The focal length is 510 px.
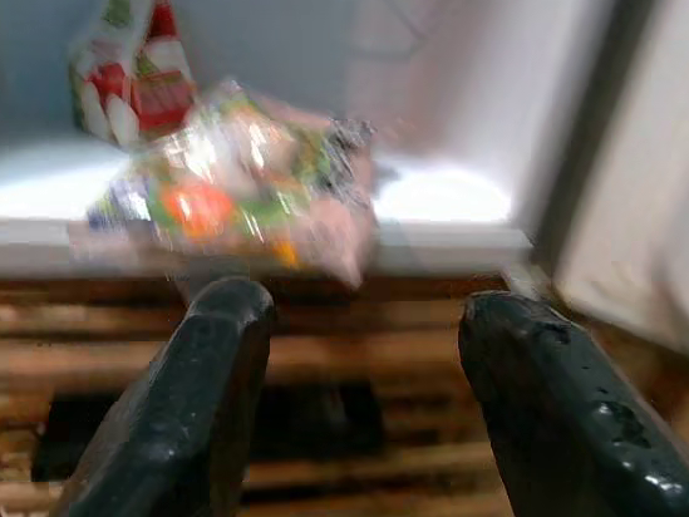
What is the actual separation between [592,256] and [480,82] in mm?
150

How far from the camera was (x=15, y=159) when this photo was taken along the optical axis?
11.60 inches

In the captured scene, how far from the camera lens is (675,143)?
0.686 ft

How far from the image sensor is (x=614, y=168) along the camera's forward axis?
24.1 cm

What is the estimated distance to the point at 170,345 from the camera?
69 mm

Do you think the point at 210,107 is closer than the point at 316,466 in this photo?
Yes

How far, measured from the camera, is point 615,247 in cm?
24.0

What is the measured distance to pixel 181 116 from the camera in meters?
0.331

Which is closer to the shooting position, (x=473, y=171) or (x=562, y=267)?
(x=562, y=267)

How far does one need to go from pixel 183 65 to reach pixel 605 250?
0.271m

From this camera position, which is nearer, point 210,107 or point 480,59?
point 210,107

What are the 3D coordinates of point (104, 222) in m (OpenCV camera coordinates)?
(-0.101, -0.015, 0.208)

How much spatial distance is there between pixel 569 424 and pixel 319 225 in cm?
15.8

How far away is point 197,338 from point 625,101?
9.31 inches

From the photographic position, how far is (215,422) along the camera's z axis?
0.192 feet

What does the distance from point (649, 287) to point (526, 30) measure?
16.1 cm

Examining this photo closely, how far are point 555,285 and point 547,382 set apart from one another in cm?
23.1

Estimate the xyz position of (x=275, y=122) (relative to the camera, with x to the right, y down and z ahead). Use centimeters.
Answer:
(-3.6, -7.1, 26.3)

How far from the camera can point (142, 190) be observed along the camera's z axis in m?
0.212

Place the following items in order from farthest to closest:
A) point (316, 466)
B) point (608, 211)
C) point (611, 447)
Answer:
point (316, 466)
point (608, 211)
point (611, 447)

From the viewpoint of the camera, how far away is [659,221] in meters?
0.218

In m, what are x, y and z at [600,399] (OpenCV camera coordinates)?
(0.032, 0.018, 0.064)

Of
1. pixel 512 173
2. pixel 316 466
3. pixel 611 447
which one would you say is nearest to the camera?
pixel 611 447
